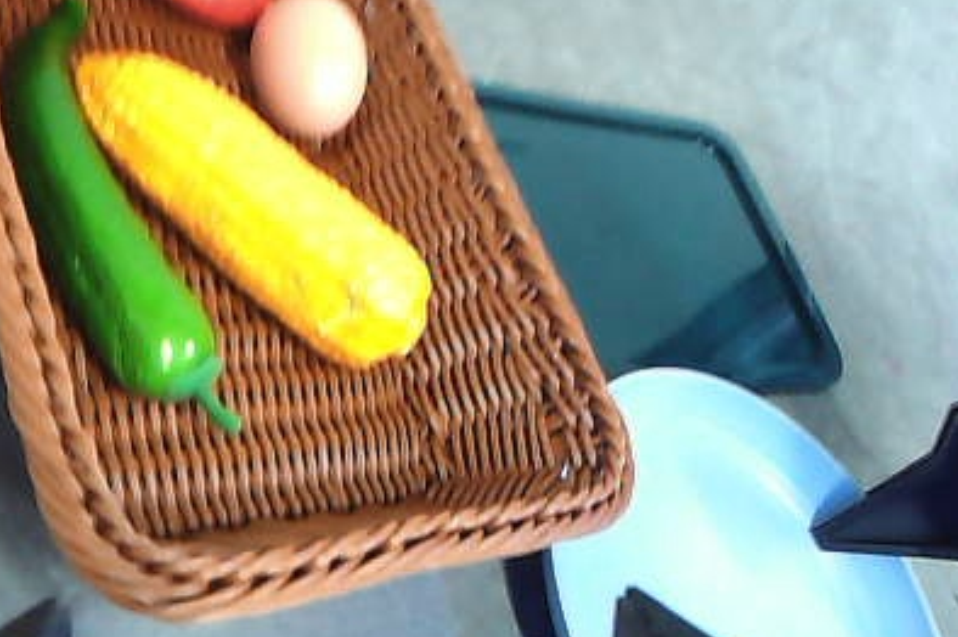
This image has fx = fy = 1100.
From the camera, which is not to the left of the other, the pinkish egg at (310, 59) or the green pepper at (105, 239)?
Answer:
the pinkish egg
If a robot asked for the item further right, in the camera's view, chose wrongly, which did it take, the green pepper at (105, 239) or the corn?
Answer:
the green pepper
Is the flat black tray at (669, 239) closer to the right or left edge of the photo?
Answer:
right
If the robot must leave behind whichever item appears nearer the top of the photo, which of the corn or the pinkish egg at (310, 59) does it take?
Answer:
the corn
